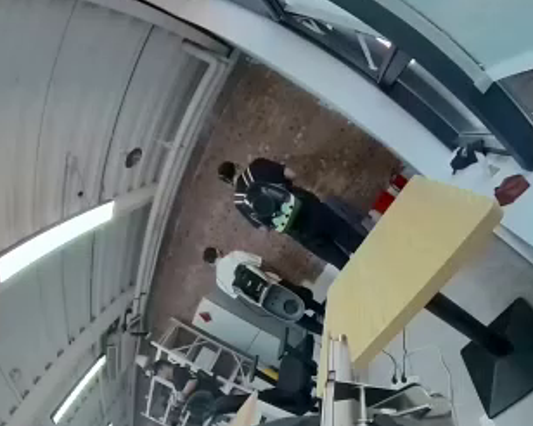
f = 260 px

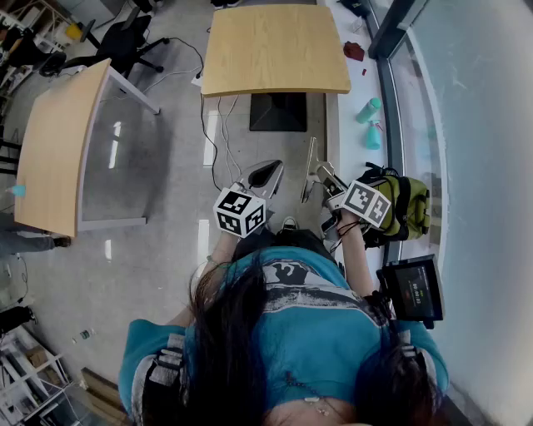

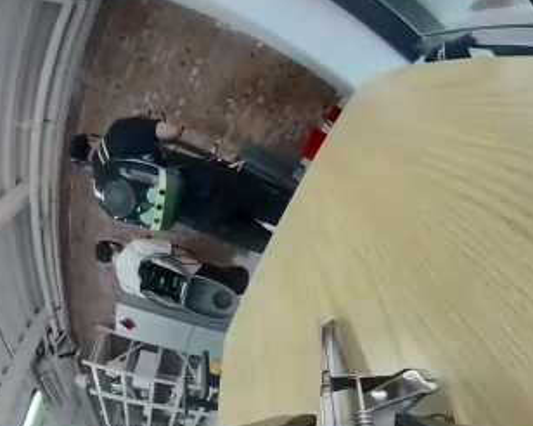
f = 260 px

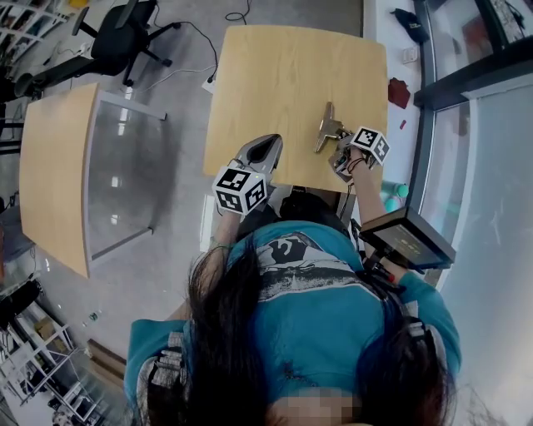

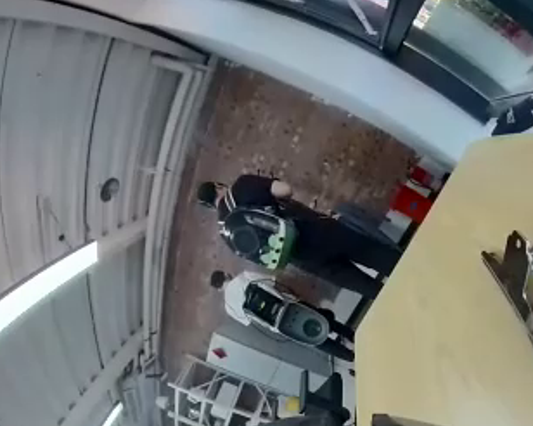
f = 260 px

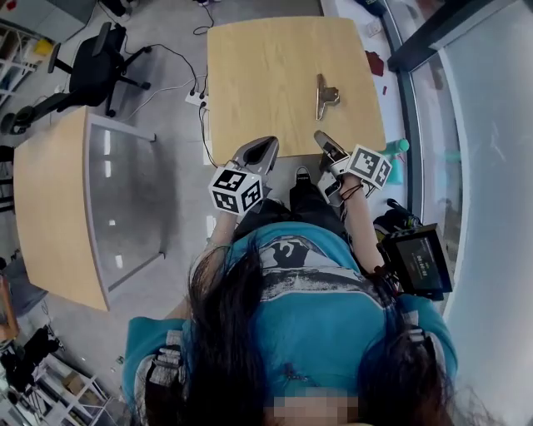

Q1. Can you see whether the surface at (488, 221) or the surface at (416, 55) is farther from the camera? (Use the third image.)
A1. I'd go with the surface at (416, 55).

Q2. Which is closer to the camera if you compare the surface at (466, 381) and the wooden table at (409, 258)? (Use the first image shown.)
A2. That would be the wooden table at (409, 258).

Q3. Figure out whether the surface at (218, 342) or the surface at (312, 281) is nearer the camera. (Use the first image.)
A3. The surface at (312, 281) is closest.

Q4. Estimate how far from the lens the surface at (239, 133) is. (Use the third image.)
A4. That's 2.54 metres.

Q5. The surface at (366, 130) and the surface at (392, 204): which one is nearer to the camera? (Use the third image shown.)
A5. The surface at (392, 204) is the nearer one.

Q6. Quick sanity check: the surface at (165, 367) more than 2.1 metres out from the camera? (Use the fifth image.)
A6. yes

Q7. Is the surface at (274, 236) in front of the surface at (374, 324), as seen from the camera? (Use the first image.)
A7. no

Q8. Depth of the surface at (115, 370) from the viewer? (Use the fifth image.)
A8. Estimated at 3.45 metres.

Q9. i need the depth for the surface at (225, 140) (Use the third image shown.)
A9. 2.58 metres.

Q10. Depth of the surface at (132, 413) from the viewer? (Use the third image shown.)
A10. 3.83 metres or so.

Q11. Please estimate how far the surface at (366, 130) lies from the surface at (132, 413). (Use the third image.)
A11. About 5.62 metres.

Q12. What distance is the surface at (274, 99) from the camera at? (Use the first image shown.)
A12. 3.13 metres.

